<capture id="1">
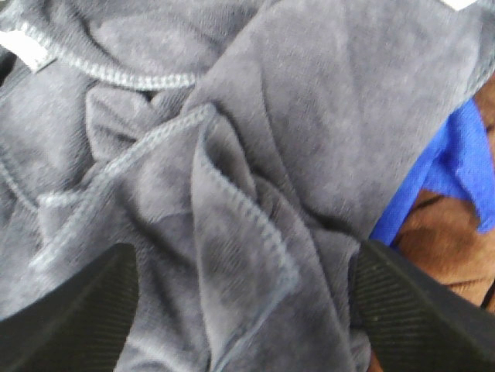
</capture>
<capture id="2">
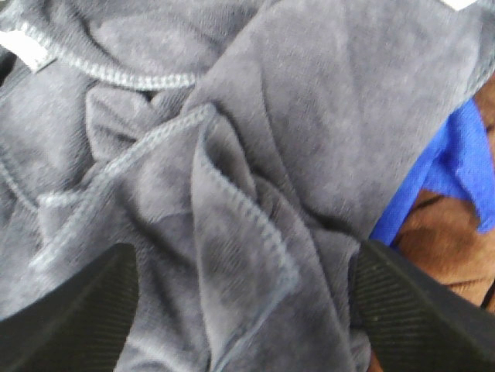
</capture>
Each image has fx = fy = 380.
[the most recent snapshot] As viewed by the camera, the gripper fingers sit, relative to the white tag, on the right.
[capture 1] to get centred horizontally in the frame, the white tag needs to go right.
